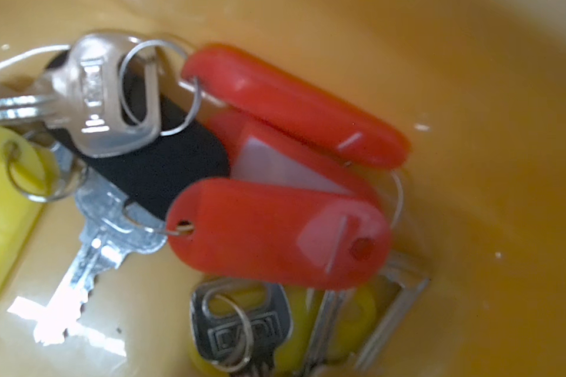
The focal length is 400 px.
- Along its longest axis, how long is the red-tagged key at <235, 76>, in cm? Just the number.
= 5.2
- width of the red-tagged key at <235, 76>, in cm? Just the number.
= 1.1
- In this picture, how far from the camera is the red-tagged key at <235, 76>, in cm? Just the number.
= 8.3
